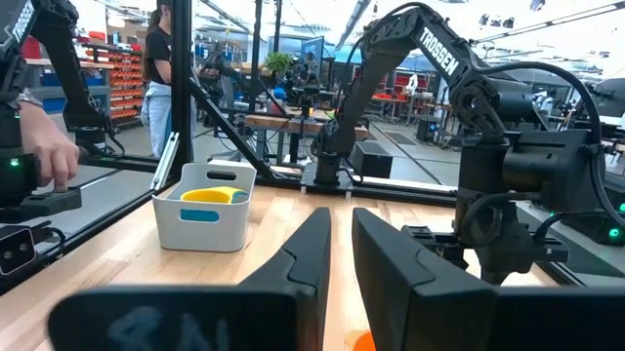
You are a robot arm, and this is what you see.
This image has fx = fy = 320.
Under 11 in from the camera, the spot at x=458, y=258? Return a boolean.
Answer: False
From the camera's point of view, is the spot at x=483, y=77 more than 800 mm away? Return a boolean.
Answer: False
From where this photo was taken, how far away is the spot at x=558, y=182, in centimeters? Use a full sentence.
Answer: Measured from the camera, the spot at x=558, y=182 is 27.7 cm away.
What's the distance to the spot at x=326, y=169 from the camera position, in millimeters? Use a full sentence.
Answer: The distance from the camera to the spot at x=326, y=169 is 732 mm.
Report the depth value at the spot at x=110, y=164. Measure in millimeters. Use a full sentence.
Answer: The distance between the lens and the spot at x=110, y=164 is 755 mm.
